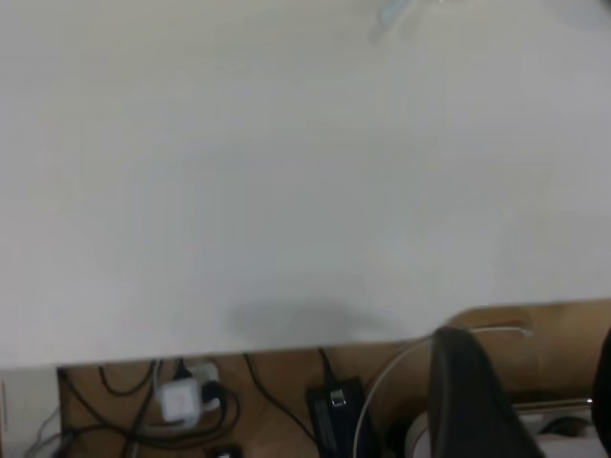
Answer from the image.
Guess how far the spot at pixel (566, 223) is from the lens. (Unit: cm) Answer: 51.6
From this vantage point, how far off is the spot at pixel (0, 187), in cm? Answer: 53.9
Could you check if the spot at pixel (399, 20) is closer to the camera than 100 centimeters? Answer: Yes.
